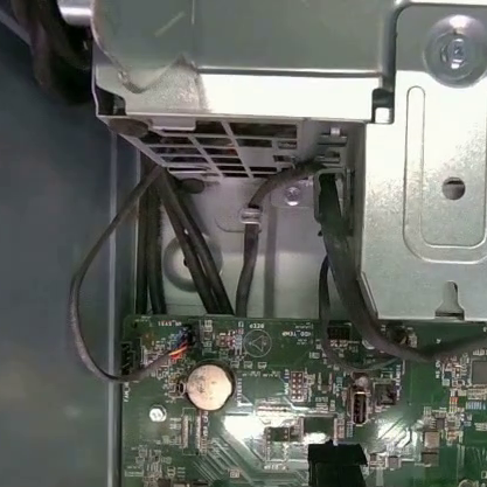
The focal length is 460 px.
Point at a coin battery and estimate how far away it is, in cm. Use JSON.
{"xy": [207, 383], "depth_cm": 20.2}
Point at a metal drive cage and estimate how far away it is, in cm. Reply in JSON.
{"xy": [450, 175], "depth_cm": 12.5}
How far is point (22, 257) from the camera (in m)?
0.135
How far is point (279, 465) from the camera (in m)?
0.210
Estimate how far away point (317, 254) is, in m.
0.221
